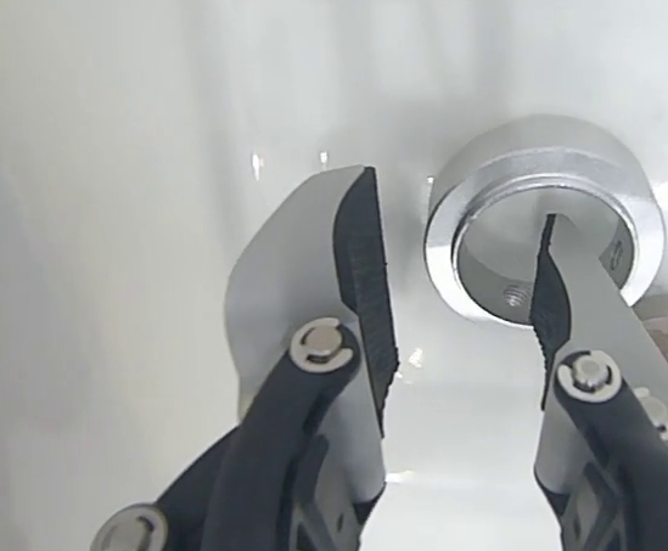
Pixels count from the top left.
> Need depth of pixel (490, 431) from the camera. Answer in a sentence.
That's 6.8 inches.
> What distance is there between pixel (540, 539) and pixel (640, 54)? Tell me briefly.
Close to 7.0 inches.
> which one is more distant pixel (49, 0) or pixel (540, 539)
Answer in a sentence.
Pixel (540, 539) sits farther back.
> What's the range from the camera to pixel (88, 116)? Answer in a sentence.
I'd estimate 5.2 inches.
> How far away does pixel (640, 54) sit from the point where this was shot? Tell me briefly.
Depth: 3.9 inches.
